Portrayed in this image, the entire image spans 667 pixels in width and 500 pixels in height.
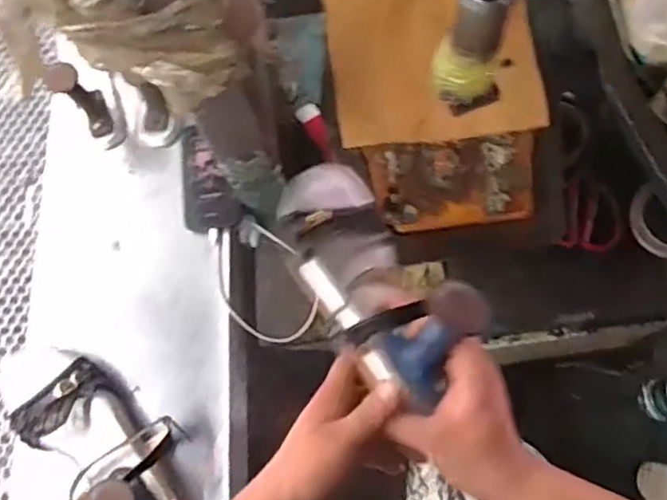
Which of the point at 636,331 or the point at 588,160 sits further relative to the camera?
the point at 636,331

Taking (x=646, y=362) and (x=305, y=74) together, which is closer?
(x=305, y=74)

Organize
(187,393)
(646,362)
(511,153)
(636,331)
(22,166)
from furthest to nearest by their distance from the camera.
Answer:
(646,362), (636,331), (22,166), (187,393), (511,153)

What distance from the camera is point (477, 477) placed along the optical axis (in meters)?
0.424

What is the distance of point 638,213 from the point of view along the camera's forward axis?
793 millimetres

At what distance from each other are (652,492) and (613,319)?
0.718 meters

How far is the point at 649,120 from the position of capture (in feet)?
2.266

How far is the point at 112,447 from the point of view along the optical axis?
69.8 centimetres

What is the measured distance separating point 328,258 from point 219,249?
11.60 inches

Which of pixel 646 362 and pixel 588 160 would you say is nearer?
pixel 588 160

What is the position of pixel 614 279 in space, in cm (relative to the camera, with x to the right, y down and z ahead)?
(38.6, 4.0, 81.1)

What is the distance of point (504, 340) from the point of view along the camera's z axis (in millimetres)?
971

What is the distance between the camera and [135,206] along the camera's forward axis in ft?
2.761

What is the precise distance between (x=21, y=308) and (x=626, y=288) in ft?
2.606

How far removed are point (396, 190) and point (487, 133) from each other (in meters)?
0.120

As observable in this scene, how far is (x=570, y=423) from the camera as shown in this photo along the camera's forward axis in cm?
142.6

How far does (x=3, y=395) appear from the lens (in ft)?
2.495

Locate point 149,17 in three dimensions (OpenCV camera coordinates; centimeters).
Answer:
(-12.8, -16.4, 43.8)

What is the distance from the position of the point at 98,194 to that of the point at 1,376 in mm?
248

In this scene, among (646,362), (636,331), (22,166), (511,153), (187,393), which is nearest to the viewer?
(511,153)

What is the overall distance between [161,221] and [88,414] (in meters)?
0.255

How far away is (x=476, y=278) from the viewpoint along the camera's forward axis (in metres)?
0.811

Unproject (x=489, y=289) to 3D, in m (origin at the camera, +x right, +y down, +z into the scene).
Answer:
(0.215, 0.052, 0.824)
